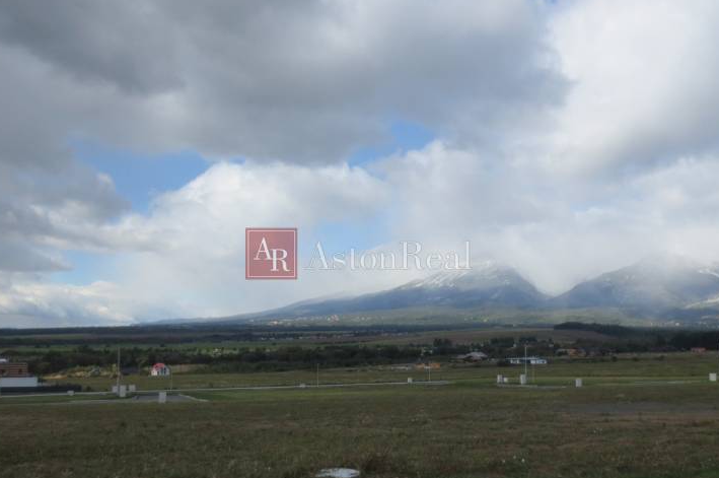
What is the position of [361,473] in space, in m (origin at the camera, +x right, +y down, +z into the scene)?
(0.05, 5.23, 15.48)

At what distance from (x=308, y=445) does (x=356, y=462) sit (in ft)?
15.2

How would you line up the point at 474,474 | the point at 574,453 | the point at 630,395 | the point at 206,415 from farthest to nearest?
the point at 630,395 → the point at 206,415 → the point at 574,453 → the point at 474,474

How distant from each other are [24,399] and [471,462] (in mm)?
59059

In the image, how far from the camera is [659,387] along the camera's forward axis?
172 ft

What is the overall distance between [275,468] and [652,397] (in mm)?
31851

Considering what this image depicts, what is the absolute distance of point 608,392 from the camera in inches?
1906

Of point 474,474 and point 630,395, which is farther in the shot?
point 630,395

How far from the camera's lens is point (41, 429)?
98.4 feet

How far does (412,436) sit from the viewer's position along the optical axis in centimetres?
2317

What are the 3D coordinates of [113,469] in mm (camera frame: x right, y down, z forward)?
(-6250, 5853, 17607)

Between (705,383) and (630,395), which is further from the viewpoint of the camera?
(705,383)

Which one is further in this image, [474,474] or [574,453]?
[574,453]

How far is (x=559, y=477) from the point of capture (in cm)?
1412

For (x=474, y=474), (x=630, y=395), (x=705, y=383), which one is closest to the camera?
(x=474, y=474)

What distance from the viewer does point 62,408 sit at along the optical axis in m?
46.3

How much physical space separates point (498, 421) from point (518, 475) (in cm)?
1427

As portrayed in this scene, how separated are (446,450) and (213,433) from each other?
1031 centimetres

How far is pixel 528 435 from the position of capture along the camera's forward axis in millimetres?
22401

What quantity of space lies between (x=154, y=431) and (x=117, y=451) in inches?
239

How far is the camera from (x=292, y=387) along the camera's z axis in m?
76.5

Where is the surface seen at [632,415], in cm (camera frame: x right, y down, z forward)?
(1161, 753, 2960)

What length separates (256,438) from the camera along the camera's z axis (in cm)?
2378
